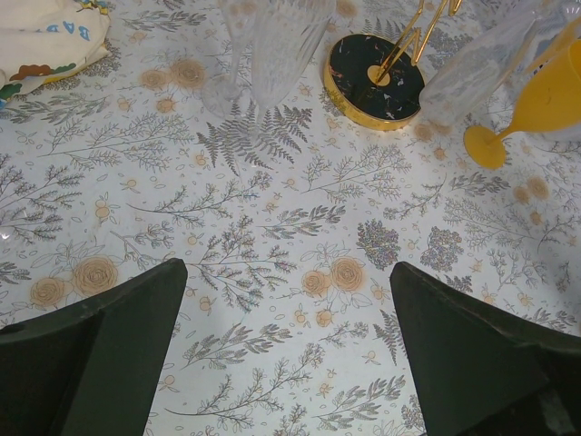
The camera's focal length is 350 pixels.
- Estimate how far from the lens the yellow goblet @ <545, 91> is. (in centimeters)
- It's 40.7 cm away.
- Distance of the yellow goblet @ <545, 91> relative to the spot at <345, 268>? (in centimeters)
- Best guess: 31.2 cm.
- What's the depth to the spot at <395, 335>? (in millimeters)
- Looks like 397 mm.
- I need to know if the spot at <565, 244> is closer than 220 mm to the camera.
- no
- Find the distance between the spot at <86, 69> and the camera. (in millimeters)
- I'd say 403 mm.
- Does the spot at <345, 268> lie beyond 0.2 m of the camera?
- yes
